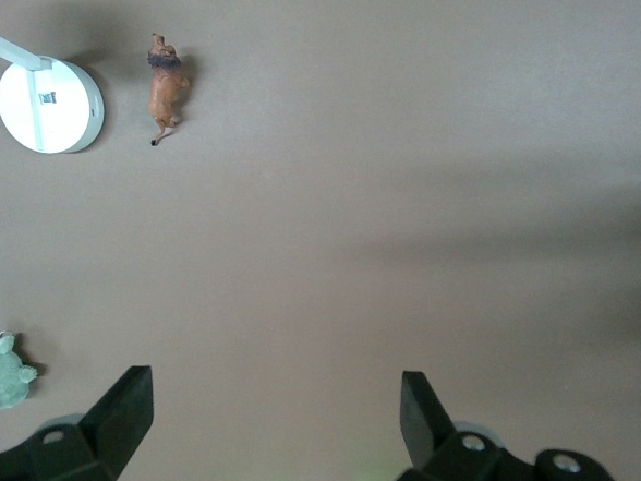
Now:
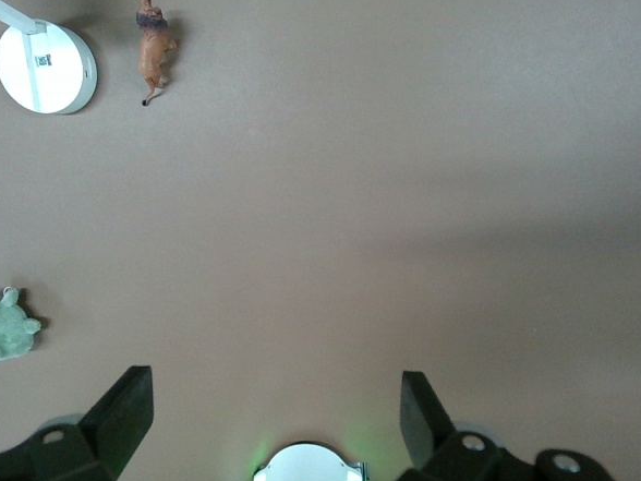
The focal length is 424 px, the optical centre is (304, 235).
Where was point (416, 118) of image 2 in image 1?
[442, 162]
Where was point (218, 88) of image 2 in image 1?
[232, 128]
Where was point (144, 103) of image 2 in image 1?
[153, 142]
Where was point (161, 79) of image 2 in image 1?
[172, 118]
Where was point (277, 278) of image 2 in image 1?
[291, 327]
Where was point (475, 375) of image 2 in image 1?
[500, 431]
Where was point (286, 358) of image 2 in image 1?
[298, 410]
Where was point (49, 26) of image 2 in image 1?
[55, 63]
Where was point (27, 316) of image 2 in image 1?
[23, 364]
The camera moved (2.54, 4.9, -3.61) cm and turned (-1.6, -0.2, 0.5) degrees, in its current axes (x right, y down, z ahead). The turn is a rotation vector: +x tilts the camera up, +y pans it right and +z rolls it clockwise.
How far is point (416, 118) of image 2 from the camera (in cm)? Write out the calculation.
Match in image 1: (442, 162)
Lens distortion: small
With the camera's turn undone = (442, 162) rotated by (1.6, 0.2, -0.5) degrees = (444, 148)
Shift in y = 148 - 118 = 30 px
Pixels from centre = 148 - 235 = -87 px
Depth = (focal length × move down - pixels from centre × move ahead) / shift = (424 × 4.9 - (-87) × (-3.61)) / 30 = (2077.6 - 314.07) / 30 = 1763.53 / 30 = 58.8 cm
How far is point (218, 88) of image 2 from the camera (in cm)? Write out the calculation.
Match in image 1: (232, 128)
Lens distortion: small
With the camera's turn undone = (232, 128) rotated by (1.6, 0.2, -0.5) degrees = (232, 116)
Shift in y = 116 - 88 = 28 px
Pixels from centre = 116 - 235 = -119 px
Depth = (focal length × move down - pixels from centre × move ahead) / shift = (424 × 4.9 - (-119) × (-3.61)) / 28 = (2077.6 - 429.59) / 28 = 1648.01 / 28 = 58.9 cm
